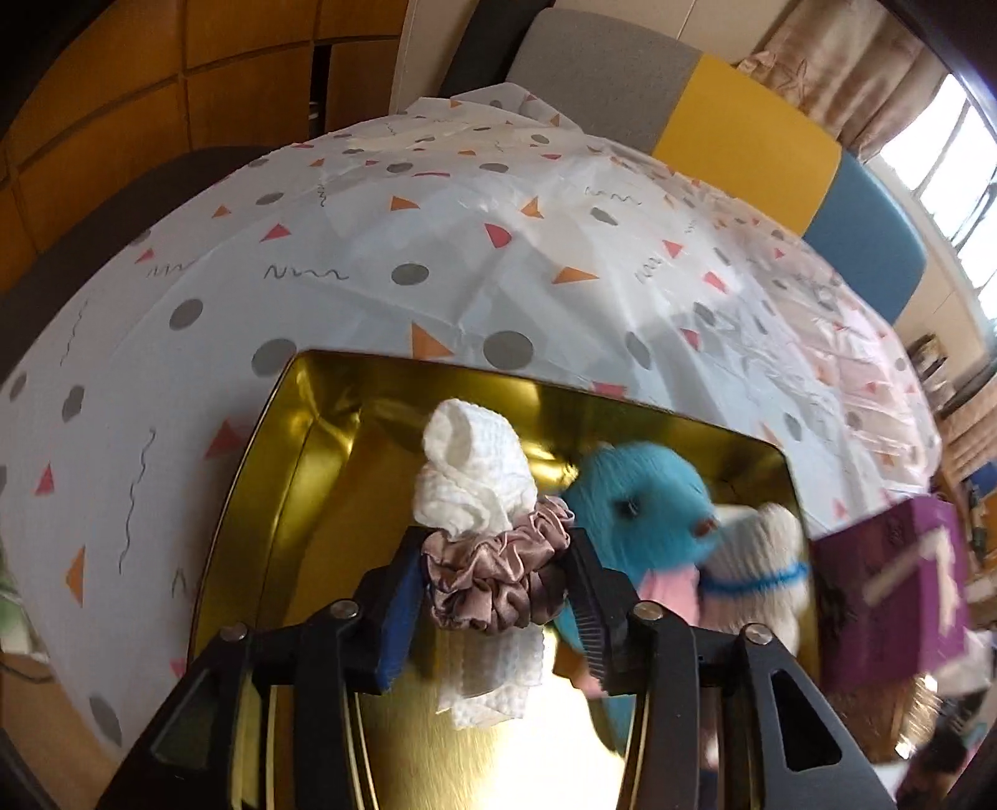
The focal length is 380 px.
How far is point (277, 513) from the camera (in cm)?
15.6
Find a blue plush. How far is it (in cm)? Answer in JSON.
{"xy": [642, 505], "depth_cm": 13.4}
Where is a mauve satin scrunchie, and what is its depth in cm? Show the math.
Position in the image: (493, 583)
Opposite edges: (429, 582), (555, 557)
Size in the image = sqrt((555 - 429)^2 + (582 - 557)^2) = 128 px
Real size ≈ 3.5 cm
Distance = focal length * real size / size in the image = 380 * 3.5 / 128 = 10.4 cm
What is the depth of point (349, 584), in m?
0.153
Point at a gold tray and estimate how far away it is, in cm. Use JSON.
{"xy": [316, 510], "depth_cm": 16.6}
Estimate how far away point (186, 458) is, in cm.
16.1
